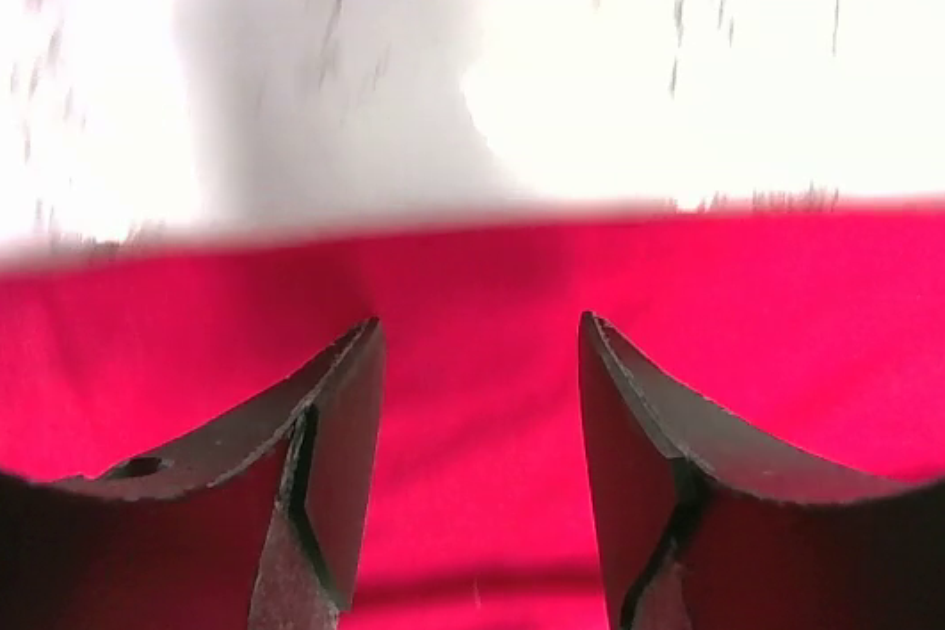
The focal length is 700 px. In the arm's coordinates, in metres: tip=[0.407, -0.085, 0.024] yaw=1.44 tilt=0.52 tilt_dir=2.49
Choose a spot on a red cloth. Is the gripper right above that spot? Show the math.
Red cloth: at (872, 337)
Spot straight below the gripper: (467, 318)
Gap right in the picture ≈ 0.117 m
Gap up in the picture ≈ -0.026 m
Picture right, in the arm's axes = (cos(yaw), sin(yaw)) = (cos(1.44), sin(1.44)) = (0.130, 0.991)
Picture up, in the arm's axes = (-sin(yaw), cos(yaw)) = (-0.991, 0.130)
Move = gap right * picture right + gap up * picture up = 0.117 * (0.130, 0.991) + (-0.026) * (-0.991, 0.130) = (0.041, 0.113) m
Target = tip + move = (0.407, -0.085) + (0.041, 0.113) = (0.448, 0.028) m
Length of the move = sqrt(0.041^2 + 0.113^2) = 0.120 m
Lined up (within 0.02 m)? 0.120 >= 0.02, so no
